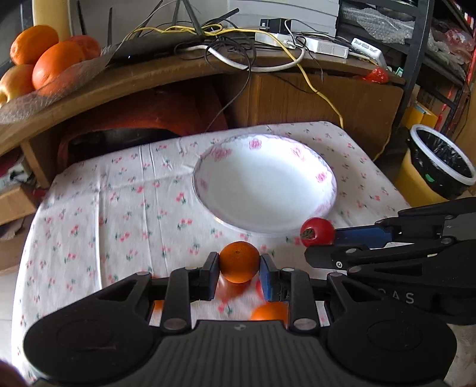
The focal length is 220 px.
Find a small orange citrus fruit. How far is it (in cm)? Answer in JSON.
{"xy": [238, 261], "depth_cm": 14.3}
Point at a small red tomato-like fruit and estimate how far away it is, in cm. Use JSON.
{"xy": [316, 230], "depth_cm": 16.7}
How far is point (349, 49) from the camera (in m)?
0.438
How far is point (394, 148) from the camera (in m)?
0.658
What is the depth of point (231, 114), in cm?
48.9
